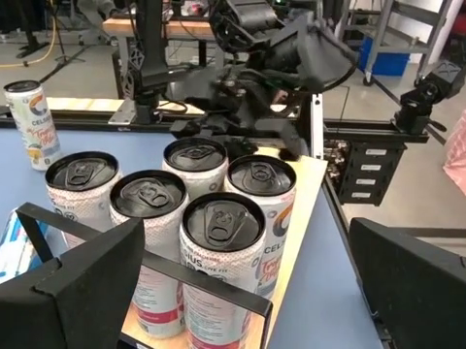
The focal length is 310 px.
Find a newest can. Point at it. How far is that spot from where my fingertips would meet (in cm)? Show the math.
Where the fingertips would meet: pixel (247, 232), depth ≈ 11.0 cm
Newest can: pixel (26, 101), depth ≈ 50.1 cm
Ahead = object depth − fingertip depth = 50.1 − 11.0 = 39.1 cm
Right of the fingertips ≈ -31.9 cm
Down from the fingertips ≈ -14.2 cm
Distance = √(ahead² + right² + down²) = √(39.1² + (-31.9)² + (-14.2)²) = 52.4 cm
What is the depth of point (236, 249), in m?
0.183
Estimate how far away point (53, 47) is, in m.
4.632
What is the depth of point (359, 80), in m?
3.678
